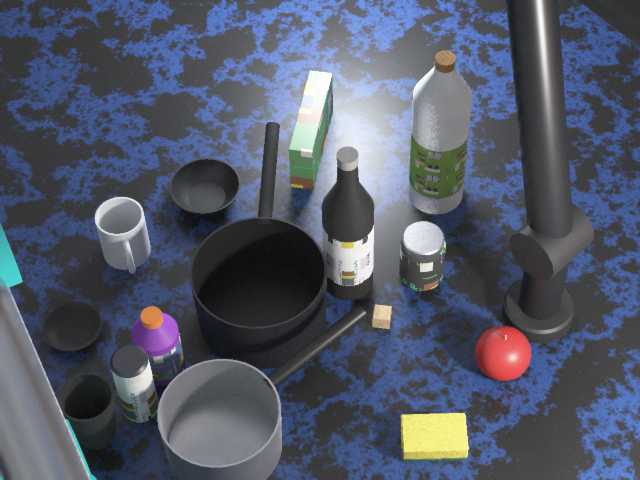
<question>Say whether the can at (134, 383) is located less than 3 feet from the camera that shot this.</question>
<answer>no</answer>
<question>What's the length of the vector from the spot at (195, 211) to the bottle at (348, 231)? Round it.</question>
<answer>approximately 1 foot</answer>
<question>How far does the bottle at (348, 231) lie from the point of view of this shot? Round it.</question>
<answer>approximately 6 feet</answer>
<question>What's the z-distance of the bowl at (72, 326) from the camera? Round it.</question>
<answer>approximately 7 feet</answer>
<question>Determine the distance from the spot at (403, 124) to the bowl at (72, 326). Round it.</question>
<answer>approximately 2 feet</answer>
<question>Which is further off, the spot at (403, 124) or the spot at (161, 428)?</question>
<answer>the spot at (403, 124)</answer>
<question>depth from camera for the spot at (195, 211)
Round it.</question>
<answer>approximately 7 feet</answer>
